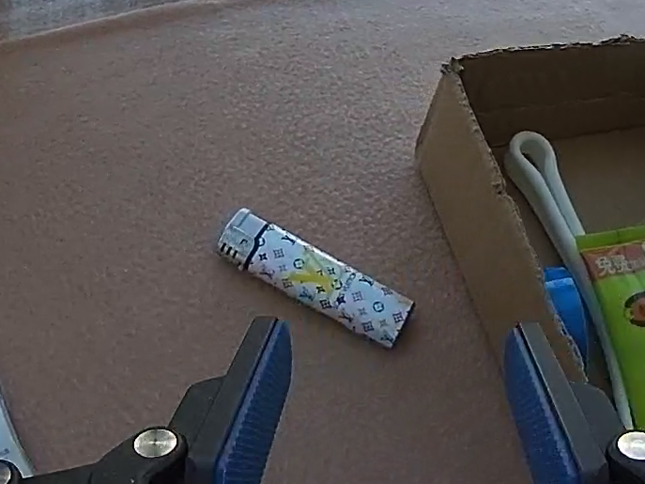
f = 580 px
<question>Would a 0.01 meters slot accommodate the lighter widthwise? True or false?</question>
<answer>False</answer>
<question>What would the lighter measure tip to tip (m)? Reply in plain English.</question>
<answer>At full length, the lighter measures close to 0.082 meters.</answer>
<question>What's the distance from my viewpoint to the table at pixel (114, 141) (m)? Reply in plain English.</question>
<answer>Seen from the camera, the table lies at a depth of 0.251 meters.</answer>
